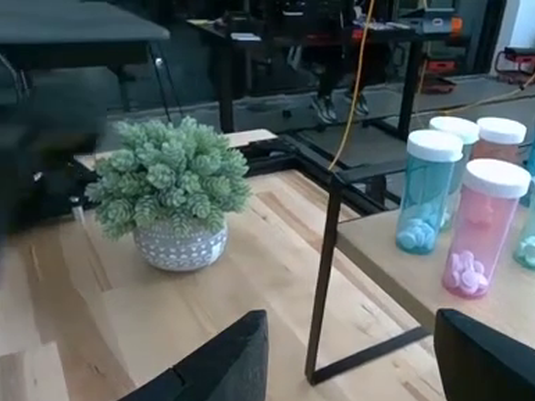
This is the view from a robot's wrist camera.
Judging sizes from this photo as if everything were the same distance away, would you overestimate or underestimate the size of the pink medicine bottle at (x=503, y=132) relative to the plant at (x=173, y=178)?
overestimate
Suppose the plant at (x=173, y=178) got nudged directly away from the pink medicine bottle at (x=503, y=132). Would it move to the right or left in the image?
left
Which edge of the image, right or left, should be trimmed inward to remove the pink medicine bottle at (x=503, y=132) while keeping the plant at (x=173, y=178)?
right
Sorting items by how far they are from the camera, closest first, does the plant at (x=173, y=178) come after the pink medicine bottle at (x=503, y=132)?
yes
